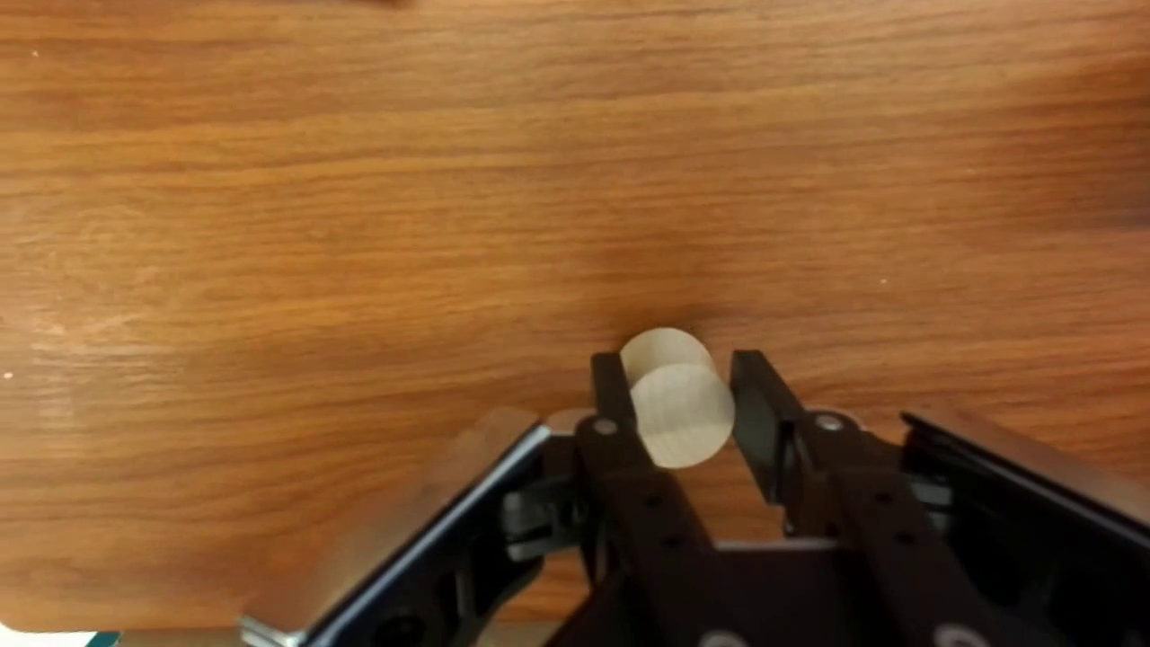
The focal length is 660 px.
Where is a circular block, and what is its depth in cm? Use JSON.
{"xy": [683, 412], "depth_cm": 16.4}
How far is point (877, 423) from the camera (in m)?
0.21
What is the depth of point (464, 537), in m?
0.10
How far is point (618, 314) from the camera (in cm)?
19.9
